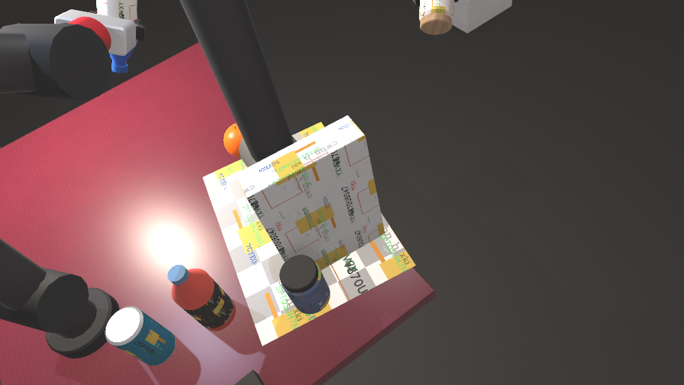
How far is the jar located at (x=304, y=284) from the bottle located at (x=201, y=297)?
6.8 inches
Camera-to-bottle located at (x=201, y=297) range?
29.6 inches
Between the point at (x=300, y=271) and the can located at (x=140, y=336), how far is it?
11.0 inches
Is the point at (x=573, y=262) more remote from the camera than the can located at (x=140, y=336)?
yes
